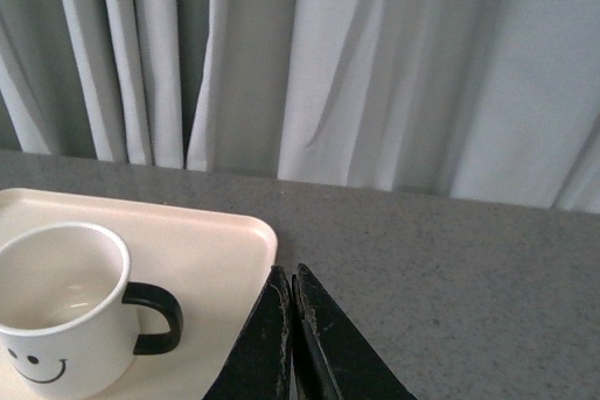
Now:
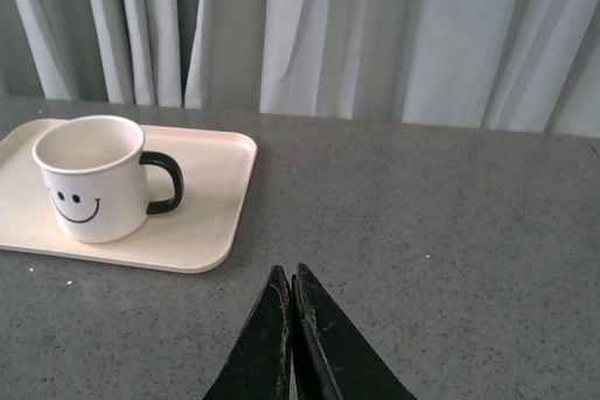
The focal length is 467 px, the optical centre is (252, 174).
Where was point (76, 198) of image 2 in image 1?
[33, 360]
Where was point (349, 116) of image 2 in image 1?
[388, 186]
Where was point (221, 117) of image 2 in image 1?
[231, 184]
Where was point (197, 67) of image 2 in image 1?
[203, 126]
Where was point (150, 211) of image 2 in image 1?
[137, 351]
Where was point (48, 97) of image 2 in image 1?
[24, 150]
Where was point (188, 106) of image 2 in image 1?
[191, 168]
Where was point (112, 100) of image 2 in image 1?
[100, 158]
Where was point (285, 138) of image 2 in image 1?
[310, 218]
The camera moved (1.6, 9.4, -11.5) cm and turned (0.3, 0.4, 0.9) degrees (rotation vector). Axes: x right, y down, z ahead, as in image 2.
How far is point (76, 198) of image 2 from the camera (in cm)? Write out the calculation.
Same point in image 1: (33, 360)
Lens distortion: small
Without the rotation = (33, 360) rotated by (-0.3, -0.4, -0.9) degrees = (32, 367)
Parallax in y = 367 - 198 = 169 px
Pixels from centre = 367 - 174 = 193 px
Depth = (focal length · move down - pixels from centre · move ahead) / parallax = (467 · 9.4 - 193 · (-11.5)) / 169 = (4389.8 - (-2219.5)) / 169 = 6609.3 / 169 = 39.1 cm
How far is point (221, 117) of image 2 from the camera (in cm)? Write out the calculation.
Same point in image 1: (231, 184)
Lens distortion: small
Without the rotation = (231, 184) rotated by (-0.3, -0.4, -0.9) degrees = (228, 187)
Parallax in y = 187 - 117 = 70 px
Pixels from centre = 187 - 174 = 13 px
Depth = (focal length · move down - pixels from centre · move ahead) / parallax = (467 · 9.4 - 13 · (-11.5)) / 70 = (4389.8 - (-149.5)) / 70 = 4539.3 / 70 = 64.8 cm
